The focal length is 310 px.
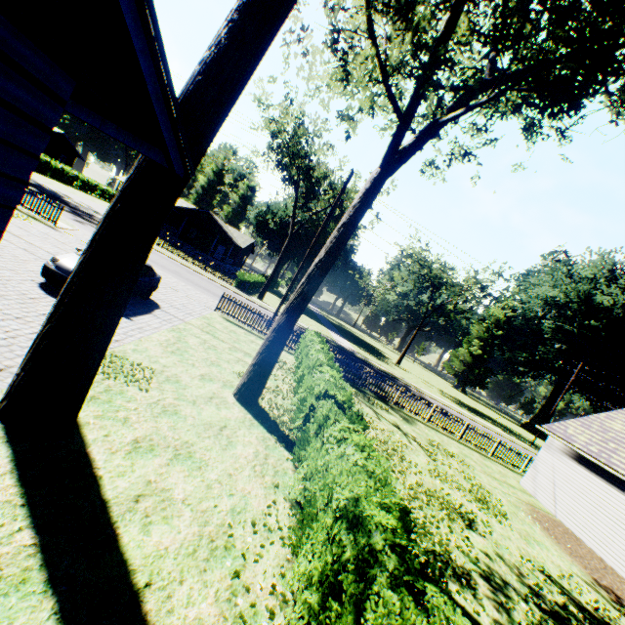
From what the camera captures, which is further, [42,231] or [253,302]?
[253,302]

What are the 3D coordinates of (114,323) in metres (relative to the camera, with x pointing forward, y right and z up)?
(4.98, -3.15, -0.18)

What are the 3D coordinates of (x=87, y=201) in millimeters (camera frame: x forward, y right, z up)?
(39438, -28407, 13988)

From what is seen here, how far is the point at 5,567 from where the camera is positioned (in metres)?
3.13

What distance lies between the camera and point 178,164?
142 inches

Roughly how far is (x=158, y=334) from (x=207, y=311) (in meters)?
7.04

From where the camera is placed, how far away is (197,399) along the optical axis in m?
8.11

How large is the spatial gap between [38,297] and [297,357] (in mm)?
10253

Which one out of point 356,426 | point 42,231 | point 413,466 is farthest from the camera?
point 42,231

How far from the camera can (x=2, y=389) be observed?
5191mm

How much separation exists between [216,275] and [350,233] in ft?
91.0

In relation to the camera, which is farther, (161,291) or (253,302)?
(253,302)

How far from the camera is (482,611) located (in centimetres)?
617

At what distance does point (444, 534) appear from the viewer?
8.19 metres

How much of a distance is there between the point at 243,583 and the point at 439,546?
18.0ft

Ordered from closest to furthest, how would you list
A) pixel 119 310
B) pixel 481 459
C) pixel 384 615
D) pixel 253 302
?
pixel 384 615 < pixel 119 310 < pixel 481 459 < pixel 253 302

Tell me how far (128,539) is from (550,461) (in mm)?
20428

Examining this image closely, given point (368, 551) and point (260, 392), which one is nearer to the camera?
point (368, 551)

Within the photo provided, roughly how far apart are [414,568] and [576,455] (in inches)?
698

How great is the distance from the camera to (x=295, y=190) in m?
35.8

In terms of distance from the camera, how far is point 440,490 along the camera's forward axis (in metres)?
10.8

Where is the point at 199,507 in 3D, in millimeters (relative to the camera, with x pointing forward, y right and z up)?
(5020, -1812, -3129)

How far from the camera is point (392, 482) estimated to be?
519 centimetres
